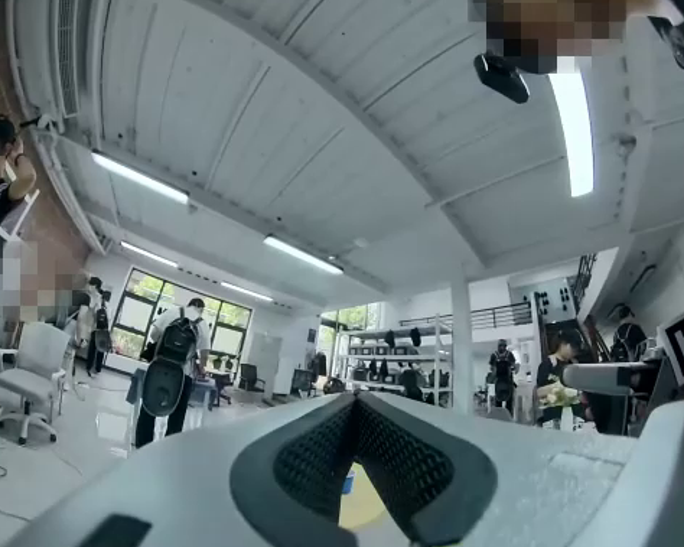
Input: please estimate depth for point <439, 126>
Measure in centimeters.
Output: 145.0 cm
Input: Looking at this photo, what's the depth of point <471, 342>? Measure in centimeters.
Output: 271.8 cm
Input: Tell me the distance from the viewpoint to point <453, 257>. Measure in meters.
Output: 3.071 m
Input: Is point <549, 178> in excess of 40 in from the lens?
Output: yes
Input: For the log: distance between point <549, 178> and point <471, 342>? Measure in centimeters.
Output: 229.2 cm
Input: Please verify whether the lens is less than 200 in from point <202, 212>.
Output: yes
